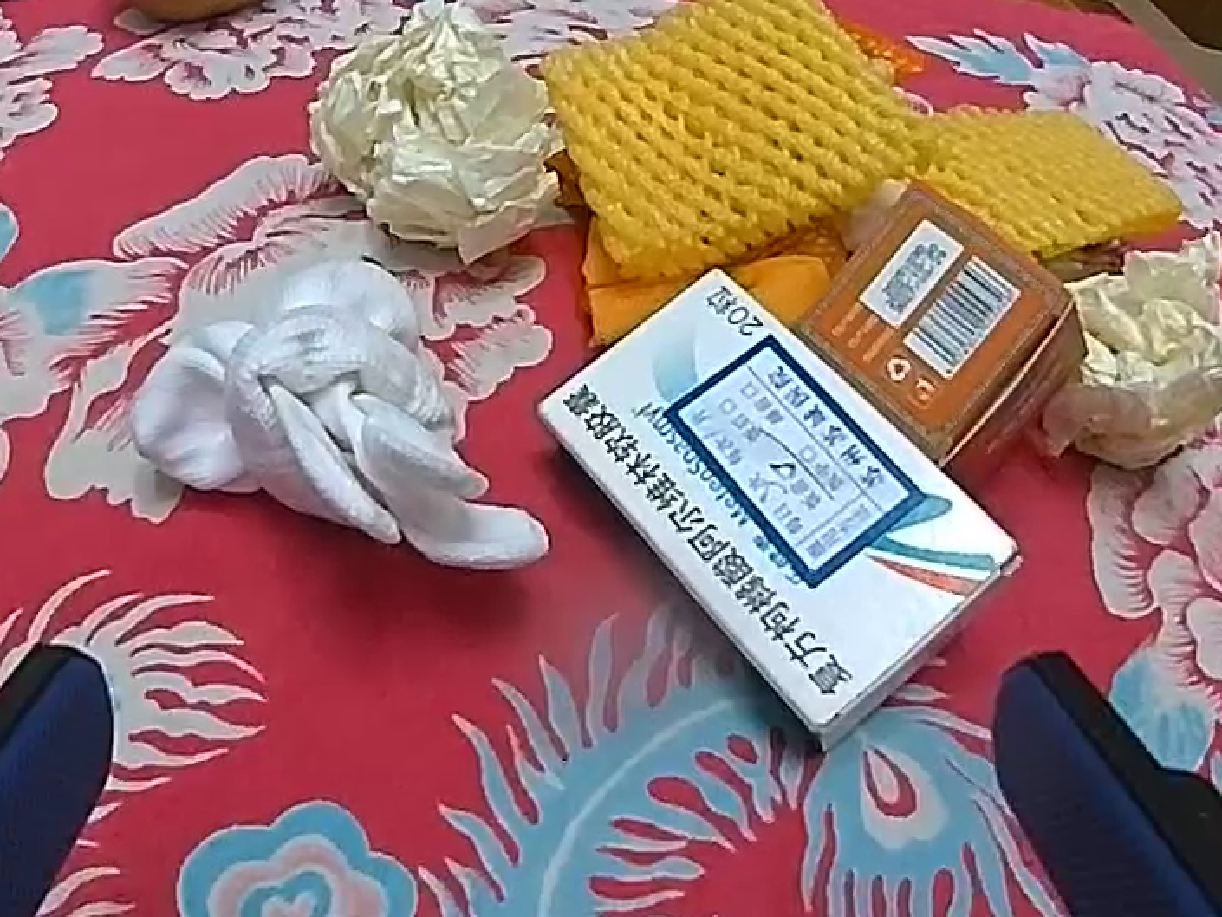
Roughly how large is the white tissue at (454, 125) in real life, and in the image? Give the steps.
Real size ≈ 5.1 cm
Edges: (365, 204), (520, 68)
Size in pixels = √((520 − 365)² + (204 − 68)²) = 206 px
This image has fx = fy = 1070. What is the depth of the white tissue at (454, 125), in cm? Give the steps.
Distance = focal length × real size ÷ size in pixels = 1070 × 5.1 ÷ 206 = 26.5 cm
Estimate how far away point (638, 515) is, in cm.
20.0
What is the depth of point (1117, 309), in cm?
24.0
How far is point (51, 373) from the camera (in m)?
0.23
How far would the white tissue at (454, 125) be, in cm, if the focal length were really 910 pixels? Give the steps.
Distance = focal length × real size ÷ size in pixels = 910 × 5.1 ÷ 206 = 22.5 cm
